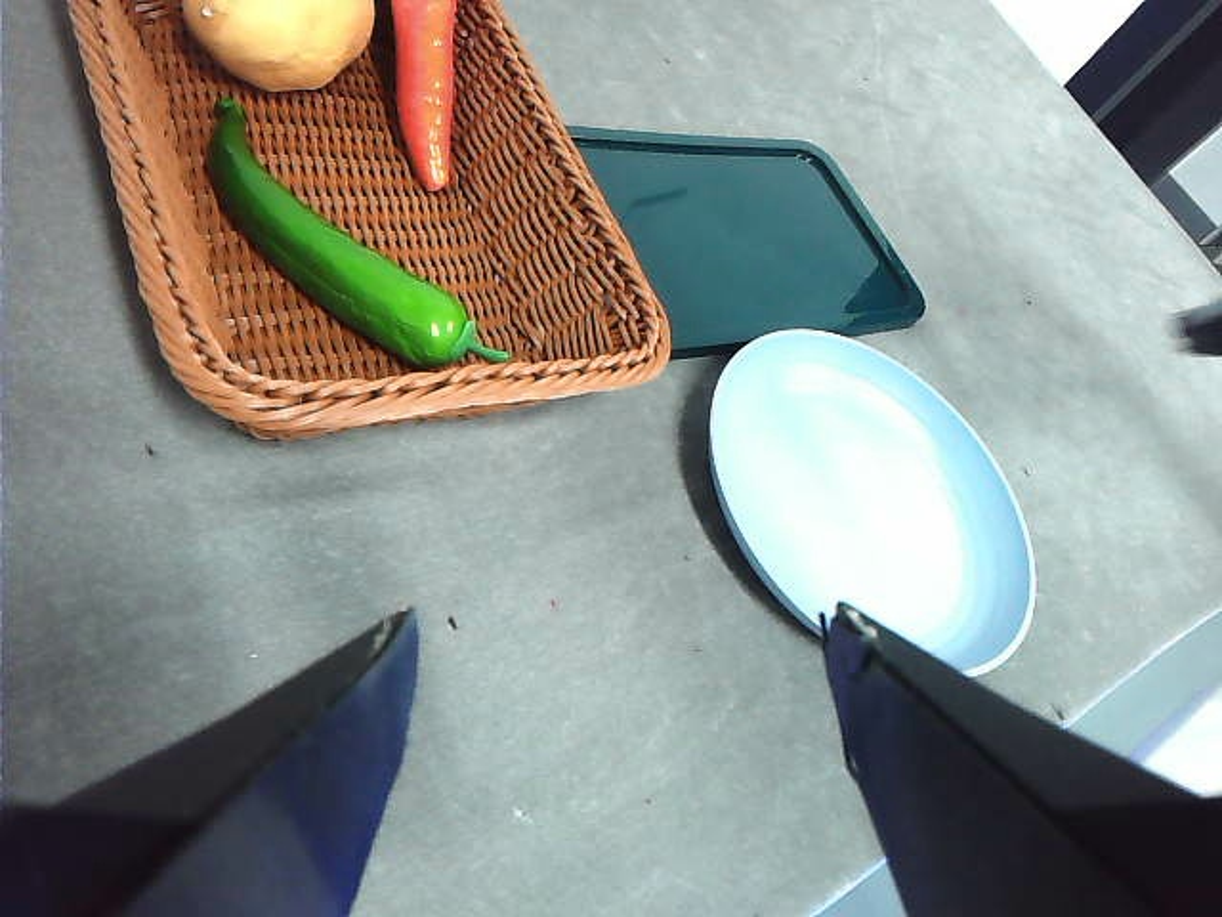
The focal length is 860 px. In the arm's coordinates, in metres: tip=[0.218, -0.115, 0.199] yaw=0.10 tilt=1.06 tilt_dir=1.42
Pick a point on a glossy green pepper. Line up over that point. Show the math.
Glossy green pepper: at (344, 268)
Where the gripper would land: (378, 888)
Gap right in the image ≈ -0.058 m
Gap up in the image ≈ 0.208 m
Image right, in the arm's axes = (cos(yaw), sin(yaw)) = (cos(0.10), sin(0.10)) = (0.995, 0.100)
Image up, in the arm's axes = (-sin(yaw), cos(yaw)) = (-0.100, 0.995)
Move = gap right × image right + gap up × image up = -0.058 × (0.995, 0.100) + 0.208 × (-0.100, 0.995) = (-0.079, 0.201) m
Target = tip + move = (0.218, -0.115) + (-0.079, 0.201) = (0.139, 0.086) m
Distance to move = √((-0.079)² + 0.201²) = 0.216 m
Lined up to begin with (within 0.02 m)? 0.216 ≥ 0.02, so no
